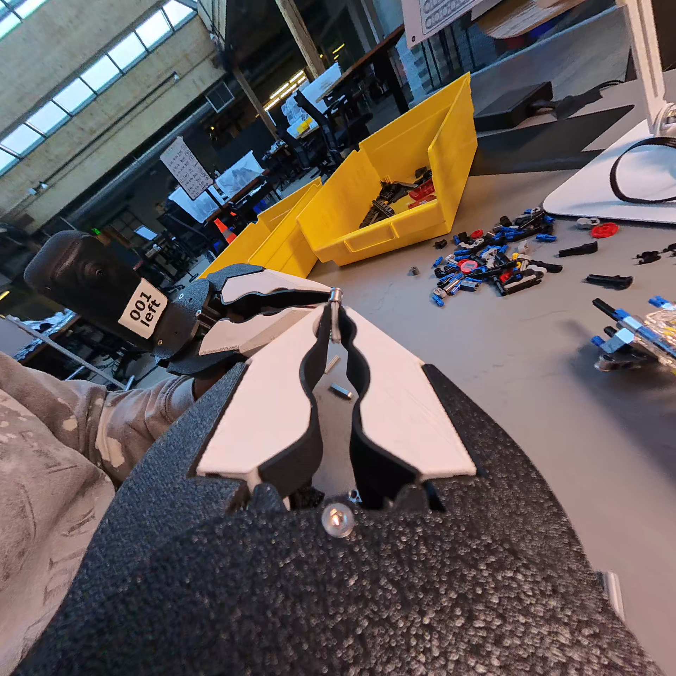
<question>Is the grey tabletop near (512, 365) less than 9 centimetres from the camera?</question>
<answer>No</answer>
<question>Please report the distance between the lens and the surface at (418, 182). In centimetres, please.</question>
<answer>51</answer>
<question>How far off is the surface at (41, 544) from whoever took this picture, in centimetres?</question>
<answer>21</answer>
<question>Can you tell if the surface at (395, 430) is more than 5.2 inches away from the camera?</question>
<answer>No</answer>
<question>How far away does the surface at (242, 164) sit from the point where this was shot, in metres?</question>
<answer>2.62</answer>
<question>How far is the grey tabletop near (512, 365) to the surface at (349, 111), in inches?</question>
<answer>159</answer>
